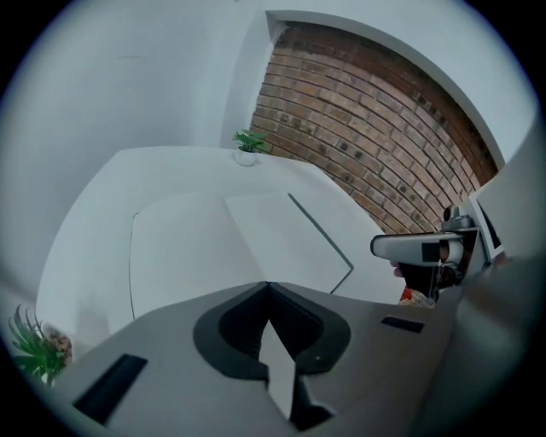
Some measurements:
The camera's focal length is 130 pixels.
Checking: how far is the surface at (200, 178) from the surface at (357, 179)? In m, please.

roughly 0.665 metres

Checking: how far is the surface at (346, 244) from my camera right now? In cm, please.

roughly 24.7 centimetres

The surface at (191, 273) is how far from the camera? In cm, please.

roughly 12.3 centimetres

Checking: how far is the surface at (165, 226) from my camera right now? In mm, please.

roughly 148 millimetres

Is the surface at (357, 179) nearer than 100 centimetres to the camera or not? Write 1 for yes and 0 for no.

1

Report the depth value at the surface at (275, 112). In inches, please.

roughly 21.7 inches

